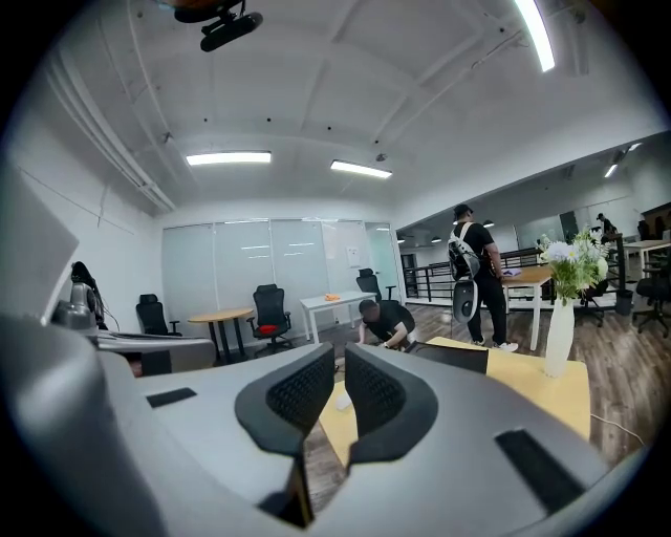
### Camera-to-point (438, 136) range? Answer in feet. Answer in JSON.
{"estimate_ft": 8.1}

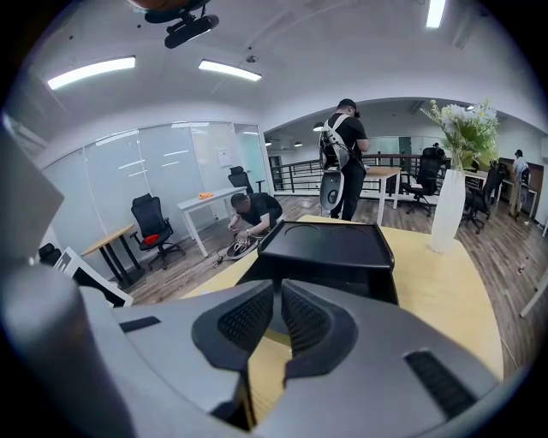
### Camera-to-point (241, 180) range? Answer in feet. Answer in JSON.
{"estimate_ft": 8.6}

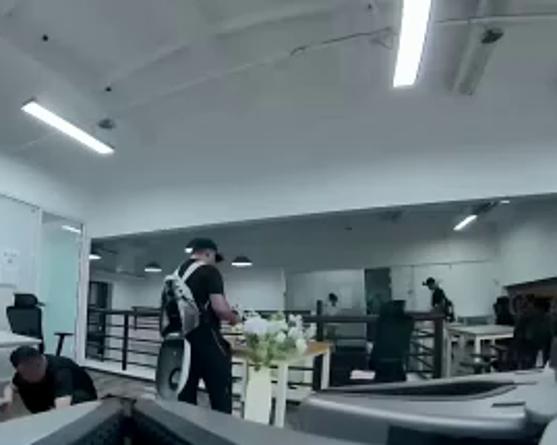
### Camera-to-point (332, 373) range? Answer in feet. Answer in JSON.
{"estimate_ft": 9.6}

